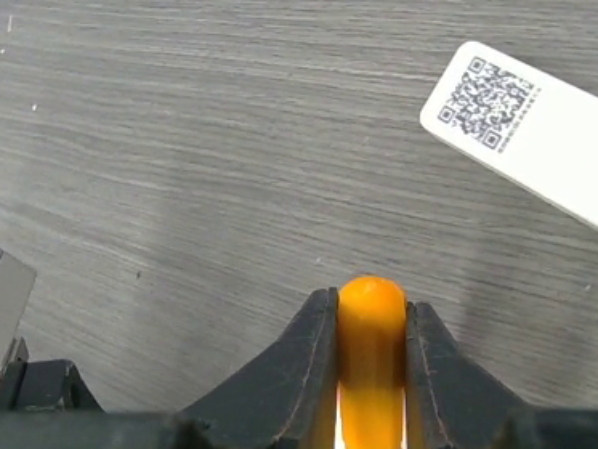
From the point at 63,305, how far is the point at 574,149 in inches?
10.46

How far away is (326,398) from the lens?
9.5cm

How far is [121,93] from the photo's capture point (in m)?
0.343

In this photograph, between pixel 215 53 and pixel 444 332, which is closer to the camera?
pixel 444 332

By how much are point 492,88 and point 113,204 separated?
0.206 m

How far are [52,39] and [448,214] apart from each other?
10.63 inches

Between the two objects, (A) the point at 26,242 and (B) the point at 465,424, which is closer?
(B) the point at 465,424

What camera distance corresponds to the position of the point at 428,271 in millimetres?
230

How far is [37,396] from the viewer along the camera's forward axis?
0.185 meters

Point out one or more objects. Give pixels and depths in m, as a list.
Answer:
- screwdriver (371,384): 0.136 m

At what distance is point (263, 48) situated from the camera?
293 millimetres

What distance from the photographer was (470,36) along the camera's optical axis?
9.28 inches

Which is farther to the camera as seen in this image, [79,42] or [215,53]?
[79,42]

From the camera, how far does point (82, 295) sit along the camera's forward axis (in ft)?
1.097

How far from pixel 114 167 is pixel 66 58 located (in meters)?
0.083

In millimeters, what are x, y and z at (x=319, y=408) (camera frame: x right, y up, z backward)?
(3, -26, -87)

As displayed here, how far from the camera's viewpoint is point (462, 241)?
22.4 cm

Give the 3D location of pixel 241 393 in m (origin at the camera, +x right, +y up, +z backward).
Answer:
(-0.008, -0.024, -0.089)
